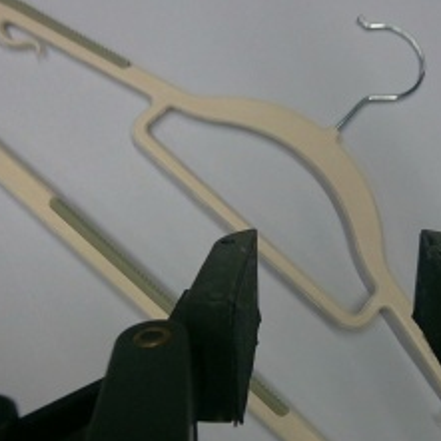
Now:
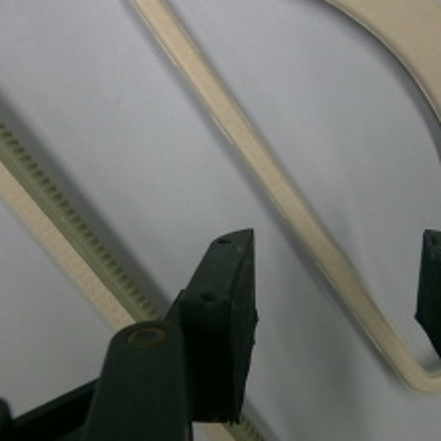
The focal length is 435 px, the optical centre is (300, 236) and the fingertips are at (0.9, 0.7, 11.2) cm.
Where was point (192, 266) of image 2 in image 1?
[193, 268]
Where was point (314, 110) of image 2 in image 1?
[248, 182]
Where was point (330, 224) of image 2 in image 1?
[280, 246]
